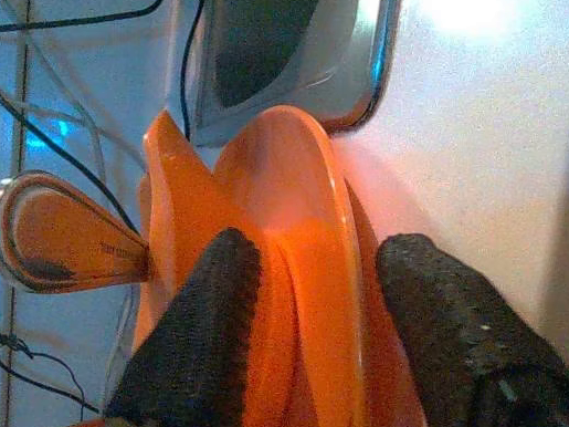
From the viewpoint of this photo, the spot at pixel (x=193, y=106) is 55.0 cm away.
The spot at pixel (x=77, y=129) sits 53.5 cm from the camera.
The camera sees the spot at pixel (x=518, y=16) at a depth of 9.5 cm.
Measured point to point, the spot at pixel (x=256, y=128) and the spot at pixel (x=201, y=204) are 5.8 cm apart.
The camera sees the spot at pixel (x=512, y=340) at a depth of 6.5 cm.
The spot at pixel (x=201, y=204) appears at a camera distance of 16.4 cm.
Judging by eye, the spot at pixel (x=14, y=164) is 51.1 cm from the camera.
The camera depth at the spot at pixel (x=256, y=128) is 20.7 cm.
